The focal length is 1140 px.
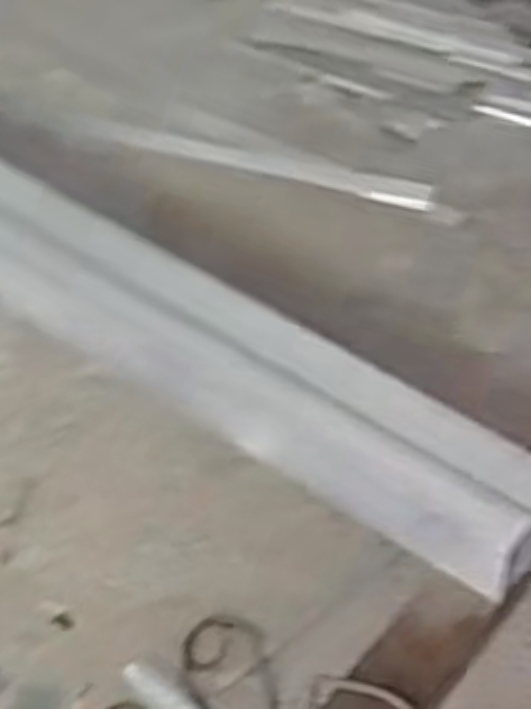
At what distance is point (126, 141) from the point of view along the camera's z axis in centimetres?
253.9

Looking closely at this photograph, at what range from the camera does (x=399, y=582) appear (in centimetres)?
164.3

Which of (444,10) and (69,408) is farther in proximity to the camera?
(444,10)

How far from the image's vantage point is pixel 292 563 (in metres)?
1.804

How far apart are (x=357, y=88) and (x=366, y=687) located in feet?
5.809

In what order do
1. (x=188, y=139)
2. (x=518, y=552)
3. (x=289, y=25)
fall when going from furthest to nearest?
(x=289, y=25), (x=188, y=139), (x=518, y=552)

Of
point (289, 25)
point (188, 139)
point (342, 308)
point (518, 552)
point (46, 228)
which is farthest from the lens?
point (289, 25)

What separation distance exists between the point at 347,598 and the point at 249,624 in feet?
0.486

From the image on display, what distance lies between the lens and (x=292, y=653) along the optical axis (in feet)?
5.243

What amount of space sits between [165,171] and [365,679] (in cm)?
164.4

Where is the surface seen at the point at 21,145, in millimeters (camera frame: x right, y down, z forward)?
(-520, -446, 2581)

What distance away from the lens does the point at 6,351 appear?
2.076 m

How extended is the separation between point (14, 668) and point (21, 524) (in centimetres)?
22.9

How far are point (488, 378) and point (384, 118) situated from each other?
791 mm

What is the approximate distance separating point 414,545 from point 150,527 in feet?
2.390

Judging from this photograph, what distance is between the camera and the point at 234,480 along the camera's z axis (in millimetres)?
1933

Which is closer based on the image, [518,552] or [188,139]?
[518,552]

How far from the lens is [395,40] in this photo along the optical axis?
2.800 metres

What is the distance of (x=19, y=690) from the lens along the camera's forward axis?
1578mm

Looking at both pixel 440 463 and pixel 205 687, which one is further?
pixel 205 687

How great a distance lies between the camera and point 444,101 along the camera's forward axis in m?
2.583

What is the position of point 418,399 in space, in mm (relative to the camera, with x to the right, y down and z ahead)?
(163, 47, 1216)

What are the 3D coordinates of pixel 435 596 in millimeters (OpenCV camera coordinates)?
(174, 248, 1152)
